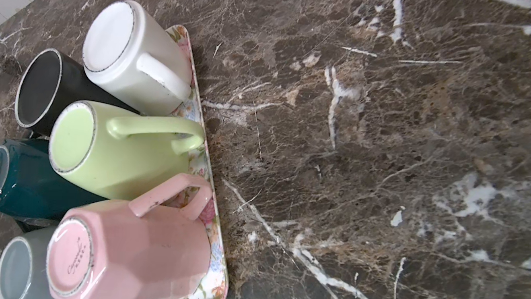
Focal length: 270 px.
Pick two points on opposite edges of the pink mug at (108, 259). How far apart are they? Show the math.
Real size ~ 11.9 cm
Edge pixels: (48, 279), (204, 228)
Size in pixels = sqrt((204 - 48)**2 + (279 - 228)**2) = 164 px
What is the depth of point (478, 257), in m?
0.171
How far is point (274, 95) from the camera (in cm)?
25.9
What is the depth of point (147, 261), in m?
0.179
